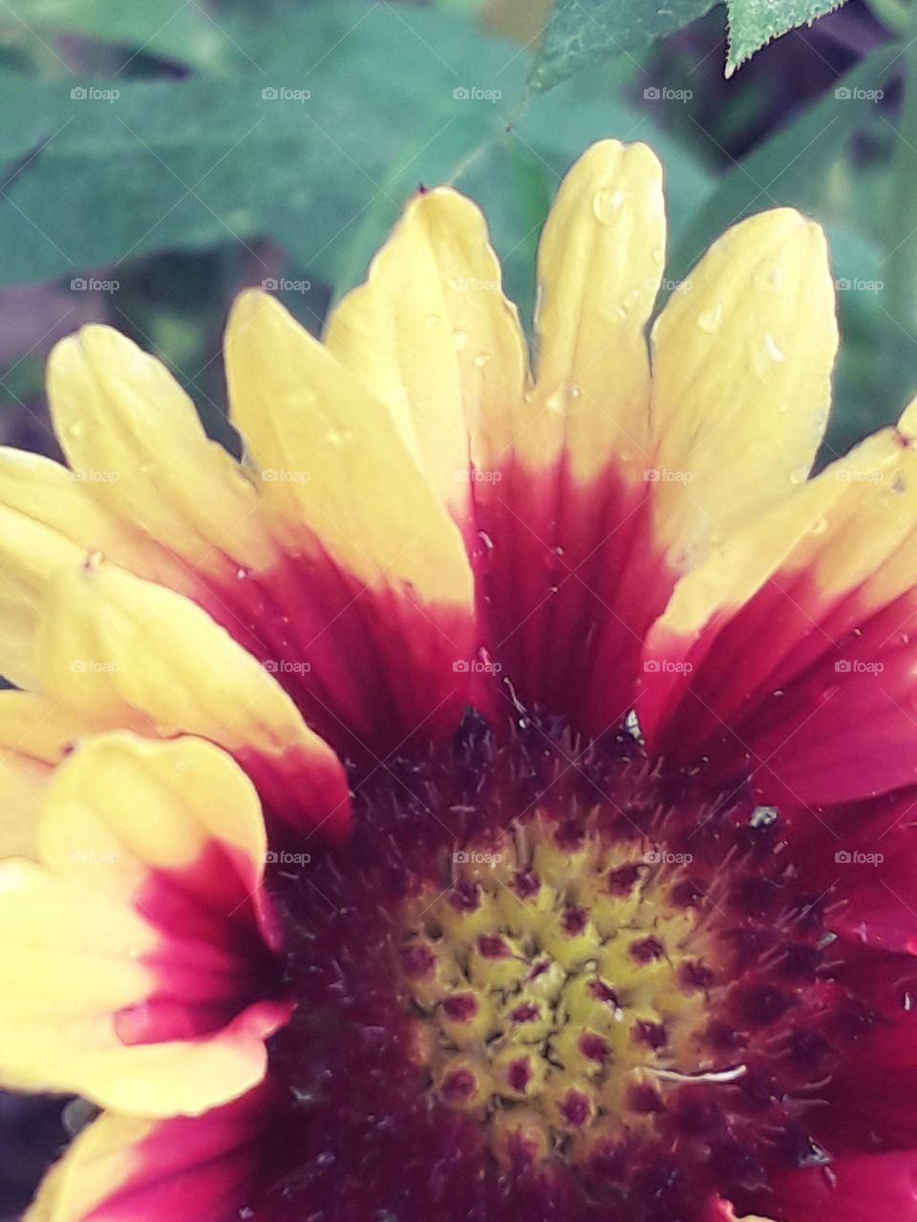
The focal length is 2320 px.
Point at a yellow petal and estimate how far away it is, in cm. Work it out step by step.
Position in the image: (741, 379)
Edge pixels: (693, 562), (787, 208)
Size in the image = √((787 - 693)² + (562 - 208)²) = 366 px
Real size ≈ 1.5 cm
Distance = focal length · real size / size in the image = 2320 · 1.5 / 366 = 9.5 cm
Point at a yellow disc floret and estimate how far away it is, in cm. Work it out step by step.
Position in the image: (551, 984)
Edge pixels: (542, 1160), (559, 825)
Size in the image = √((559 - 542)² + (1160 - 825)²) = 335 px
Real size ≈ 1.4 cm
Distance = focal length · real size / size in the image = 2320 · 1.4 / 335 = 9.7 cm
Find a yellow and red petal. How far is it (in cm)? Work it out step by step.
Position in the image: (581, 453)
Edge pixels: (557, 707), (610, 140)
Size in the image = √((610 - 557)² + (707 - 140)²) = 569 px
Real size ≈ 2.4 cm
Distance = focal length · real size / size in the image = 2320 · 2.4 / 569 = 9.8 cm
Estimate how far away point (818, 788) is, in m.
0.101
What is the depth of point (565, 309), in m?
0.096
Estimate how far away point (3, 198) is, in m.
0.134
